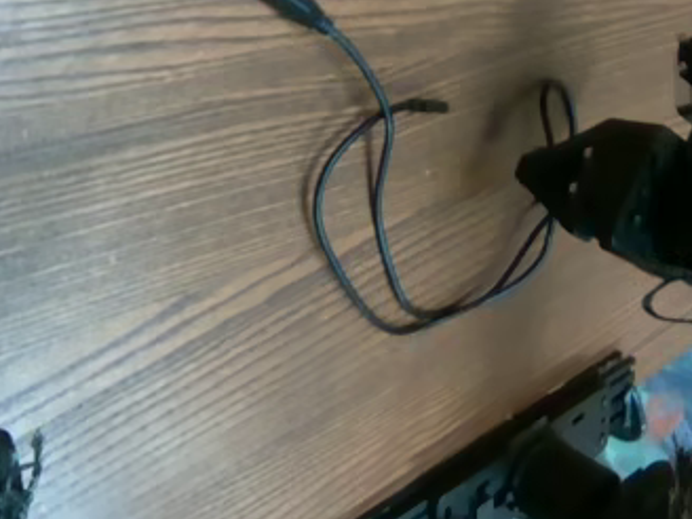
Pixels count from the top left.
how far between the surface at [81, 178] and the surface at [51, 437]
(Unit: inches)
About 4.9in apart.
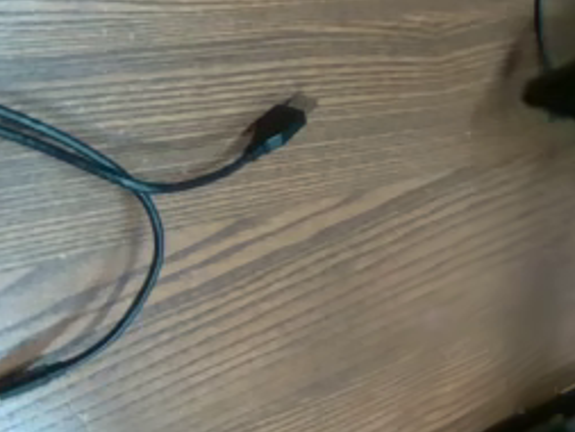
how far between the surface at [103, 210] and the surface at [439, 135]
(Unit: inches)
About 8.4in apart.
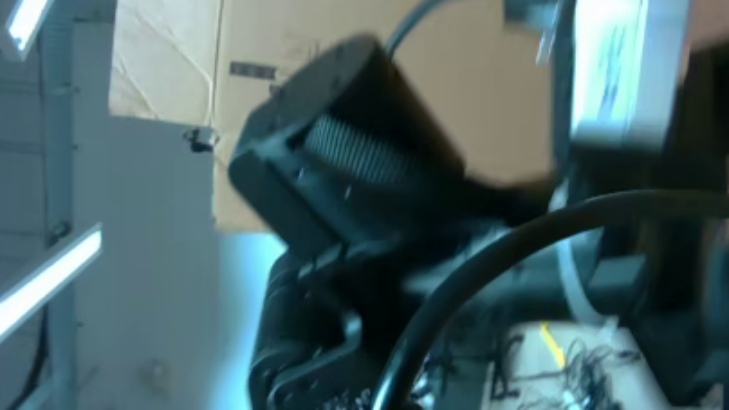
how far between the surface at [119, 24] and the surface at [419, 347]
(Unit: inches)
About 35.3in apart.
